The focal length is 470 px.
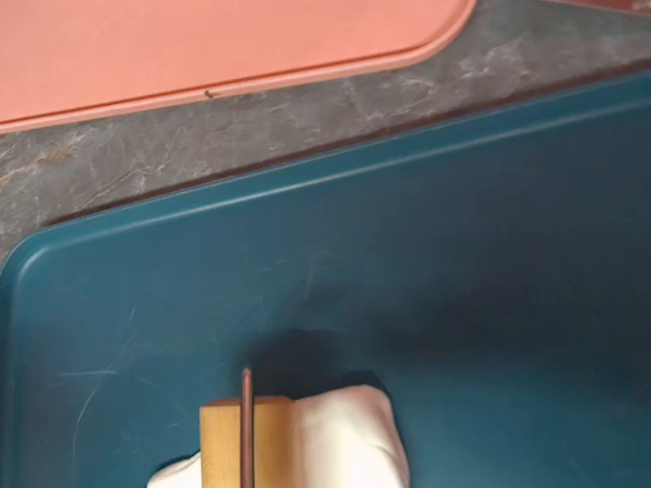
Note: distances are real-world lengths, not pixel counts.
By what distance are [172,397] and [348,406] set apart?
0.089 metres

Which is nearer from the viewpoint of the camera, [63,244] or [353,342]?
[353,342]

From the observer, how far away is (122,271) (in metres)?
0.250

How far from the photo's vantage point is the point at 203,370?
22.5 centimetres

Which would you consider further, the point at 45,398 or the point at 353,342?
the point at 45,398

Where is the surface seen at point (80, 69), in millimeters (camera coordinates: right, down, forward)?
(-164, -109, 296)

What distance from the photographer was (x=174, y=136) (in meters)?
0.270

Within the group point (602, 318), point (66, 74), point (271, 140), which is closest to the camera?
point (602, 318)

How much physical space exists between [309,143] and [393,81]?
1.93 inches

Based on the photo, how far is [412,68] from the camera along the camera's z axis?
24.7 cm

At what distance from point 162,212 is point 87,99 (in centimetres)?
10.4

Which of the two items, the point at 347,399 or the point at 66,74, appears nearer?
the point at 347,399

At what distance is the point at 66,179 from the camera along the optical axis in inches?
11.05

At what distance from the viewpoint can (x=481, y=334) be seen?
0.205 metres

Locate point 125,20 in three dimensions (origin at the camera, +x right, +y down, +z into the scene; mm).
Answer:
(-131, -136, 297)

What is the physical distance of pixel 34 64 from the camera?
308 mm

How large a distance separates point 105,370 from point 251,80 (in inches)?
6.48

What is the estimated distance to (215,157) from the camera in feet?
0.854

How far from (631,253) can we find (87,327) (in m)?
0.255

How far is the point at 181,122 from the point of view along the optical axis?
10.68 inches

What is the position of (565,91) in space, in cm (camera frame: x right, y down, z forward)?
(9.6, -5.8, 21.8)

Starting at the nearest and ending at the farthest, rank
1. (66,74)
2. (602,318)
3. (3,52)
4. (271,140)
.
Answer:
1. (602,318)
2. (271,140)
3. (66,74)
4. (3,52)

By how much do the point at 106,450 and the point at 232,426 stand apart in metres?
0.106
